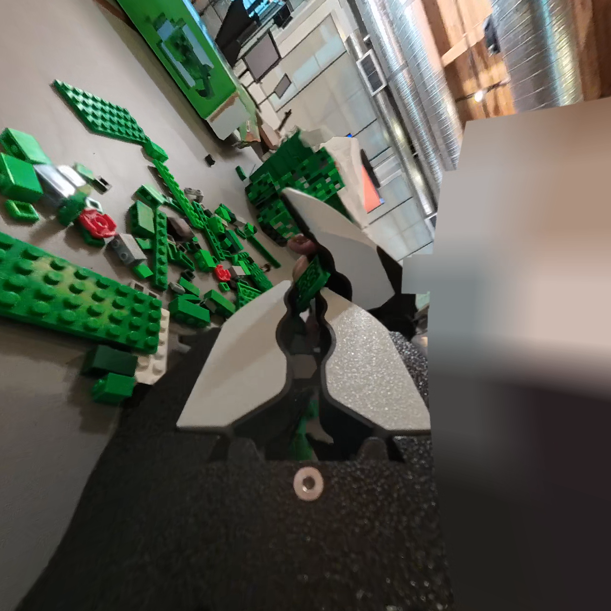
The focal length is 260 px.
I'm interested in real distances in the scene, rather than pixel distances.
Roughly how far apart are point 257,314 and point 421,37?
5.266 m

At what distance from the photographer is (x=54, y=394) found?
0.089 metres

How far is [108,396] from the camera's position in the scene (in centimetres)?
9.7

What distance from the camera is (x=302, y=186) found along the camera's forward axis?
15.72 inches

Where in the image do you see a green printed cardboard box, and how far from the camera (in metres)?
(185, 56), 0.382 metres

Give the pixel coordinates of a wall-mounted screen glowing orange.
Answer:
(370, 192)

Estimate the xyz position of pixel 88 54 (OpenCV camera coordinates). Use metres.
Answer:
(-0.189, -0.218, 0.223)

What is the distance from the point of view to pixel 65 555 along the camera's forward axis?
1.72 inches

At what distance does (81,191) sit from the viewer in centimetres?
12.1

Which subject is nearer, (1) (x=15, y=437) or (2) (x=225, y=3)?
(1) (x=15, y=437)

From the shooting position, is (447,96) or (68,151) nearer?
(68,151)

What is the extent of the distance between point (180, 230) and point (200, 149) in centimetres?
22.7

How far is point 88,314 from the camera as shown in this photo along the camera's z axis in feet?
0.344

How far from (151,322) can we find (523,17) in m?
3.177

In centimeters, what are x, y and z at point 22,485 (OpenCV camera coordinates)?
(-8.0, 5.1, 7.3)

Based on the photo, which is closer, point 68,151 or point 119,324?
point 119,324

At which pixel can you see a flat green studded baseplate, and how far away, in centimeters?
(99, 114), 18.4 centimeters

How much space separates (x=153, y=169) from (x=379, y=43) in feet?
19.444

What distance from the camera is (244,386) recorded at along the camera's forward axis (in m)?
0.074

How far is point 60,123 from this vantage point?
0.154 metres
